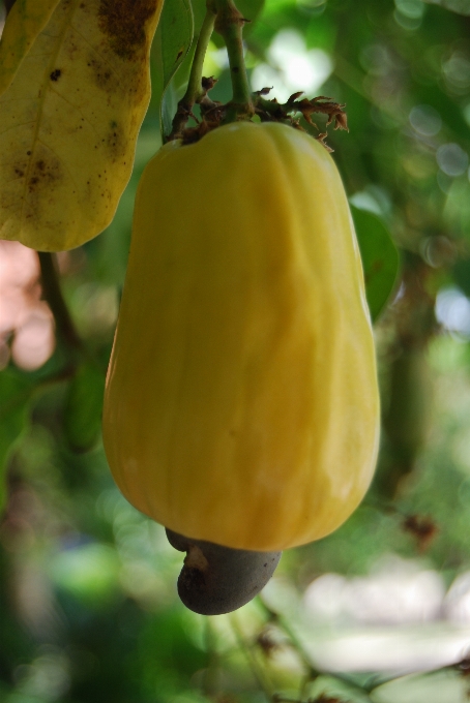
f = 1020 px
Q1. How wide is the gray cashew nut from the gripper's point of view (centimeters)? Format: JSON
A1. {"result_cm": 2.0}

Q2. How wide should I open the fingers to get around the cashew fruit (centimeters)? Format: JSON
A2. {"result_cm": 5.5}

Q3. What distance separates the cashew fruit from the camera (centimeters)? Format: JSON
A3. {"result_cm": 21.4}

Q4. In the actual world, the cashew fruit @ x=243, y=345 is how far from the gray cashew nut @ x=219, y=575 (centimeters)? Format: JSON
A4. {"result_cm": 5.5}

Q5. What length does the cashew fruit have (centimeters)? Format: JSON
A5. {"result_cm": 9.2}

